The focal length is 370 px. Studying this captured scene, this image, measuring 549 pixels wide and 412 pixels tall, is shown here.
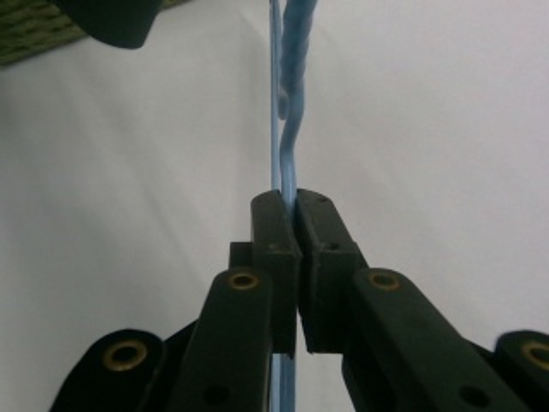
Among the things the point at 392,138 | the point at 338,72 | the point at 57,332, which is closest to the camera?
the point at 57,332

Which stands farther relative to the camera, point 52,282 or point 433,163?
point 433,163

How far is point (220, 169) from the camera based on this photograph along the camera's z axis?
0.834 ft

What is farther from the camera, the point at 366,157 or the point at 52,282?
the point at 366,157

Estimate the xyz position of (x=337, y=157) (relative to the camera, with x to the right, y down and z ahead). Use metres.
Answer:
(0.043, -0.034, 0.262)

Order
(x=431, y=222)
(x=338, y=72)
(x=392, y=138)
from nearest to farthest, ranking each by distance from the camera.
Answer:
(x=431, y=222) < (x=392, y=138) < (x=338, y=72)

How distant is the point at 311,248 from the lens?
0.081 meters

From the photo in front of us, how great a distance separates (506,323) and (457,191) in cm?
8.5

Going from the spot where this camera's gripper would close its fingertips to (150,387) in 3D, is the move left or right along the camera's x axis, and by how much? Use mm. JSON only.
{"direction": "left", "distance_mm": 19}

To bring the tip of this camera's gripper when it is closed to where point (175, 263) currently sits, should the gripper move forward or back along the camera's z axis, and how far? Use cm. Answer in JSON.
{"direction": "forward", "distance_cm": 11.5}

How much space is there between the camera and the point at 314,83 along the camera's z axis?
28.5cm

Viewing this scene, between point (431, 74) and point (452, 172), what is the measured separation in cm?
8.4

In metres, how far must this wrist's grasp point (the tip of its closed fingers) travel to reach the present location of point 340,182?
0.149

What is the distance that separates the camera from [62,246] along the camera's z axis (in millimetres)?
229

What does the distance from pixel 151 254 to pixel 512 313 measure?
0.218m

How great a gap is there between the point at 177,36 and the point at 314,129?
5.46 inches

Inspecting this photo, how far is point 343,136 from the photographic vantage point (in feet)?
0.879

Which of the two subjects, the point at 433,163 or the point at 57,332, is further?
the point at 433,163

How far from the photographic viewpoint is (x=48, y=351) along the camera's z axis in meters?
0.205

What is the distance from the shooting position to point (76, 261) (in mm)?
226

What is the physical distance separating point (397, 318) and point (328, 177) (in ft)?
0.646

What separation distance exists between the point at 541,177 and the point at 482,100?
2.71 inches

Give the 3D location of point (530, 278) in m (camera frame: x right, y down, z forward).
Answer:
(0.155, 0.044, 0.233)

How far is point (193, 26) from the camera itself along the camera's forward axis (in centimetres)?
30.3

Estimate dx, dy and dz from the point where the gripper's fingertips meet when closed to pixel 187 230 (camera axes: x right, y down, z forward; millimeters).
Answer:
(-58, 10, 124)

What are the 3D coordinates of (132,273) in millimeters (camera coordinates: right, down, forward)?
(-87, 42, 224)

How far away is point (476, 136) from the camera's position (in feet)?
0.892
